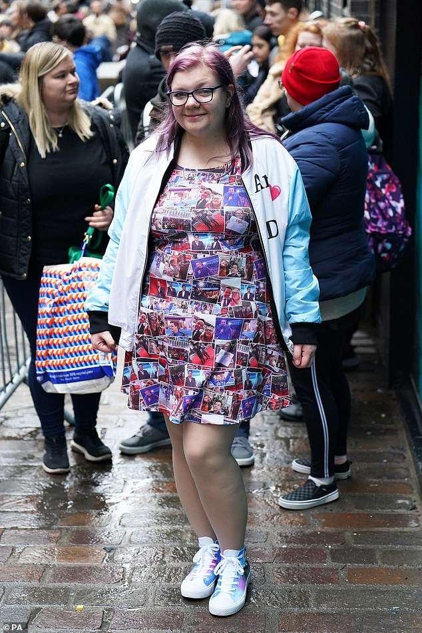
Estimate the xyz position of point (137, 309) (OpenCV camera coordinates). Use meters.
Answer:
(-0.27, -0.02, 3.19)

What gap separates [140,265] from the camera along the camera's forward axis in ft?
10.3

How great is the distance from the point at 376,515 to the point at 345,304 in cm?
100

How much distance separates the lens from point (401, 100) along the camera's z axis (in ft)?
17.2

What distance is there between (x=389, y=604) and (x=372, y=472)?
1.22 m

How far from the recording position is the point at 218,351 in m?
3.10

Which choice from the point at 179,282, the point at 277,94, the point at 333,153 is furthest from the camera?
the point at 277,94

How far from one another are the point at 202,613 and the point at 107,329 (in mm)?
1147

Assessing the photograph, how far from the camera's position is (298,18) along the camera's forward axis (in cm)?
684

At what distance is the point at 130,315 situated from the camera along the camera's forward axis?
3201mm

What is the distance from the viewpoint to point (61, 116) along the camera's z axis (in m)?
4.29

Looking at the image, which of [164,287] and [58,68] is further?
[58,68]

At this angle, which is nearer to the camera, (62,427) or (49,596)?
(49,596)

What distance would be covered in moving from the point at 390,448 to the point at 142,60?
8.93 feet

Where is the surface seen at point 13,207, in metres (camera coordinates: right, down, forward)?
(-0.96, -0.53, 4.22)

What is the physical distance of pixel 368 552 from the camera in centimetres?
375

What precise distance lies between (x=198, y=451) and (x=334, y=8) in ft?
21.3

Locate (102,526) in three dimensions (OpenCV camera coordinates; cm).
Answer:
(-50, 98, 405)

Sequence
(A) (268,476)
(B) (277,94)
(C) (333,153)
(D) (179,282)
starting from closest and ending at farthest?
(D) (179,282) → (C) (333,153) → (A) (268,476) → (B) (277,94)

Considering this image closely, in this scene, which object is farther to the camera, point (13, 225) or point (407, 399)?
point (407, 399)

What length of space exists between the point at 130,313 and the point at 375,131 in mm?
2211

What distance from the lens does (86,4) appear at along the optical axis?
23359mm

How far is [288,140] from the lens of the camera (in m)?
3.88
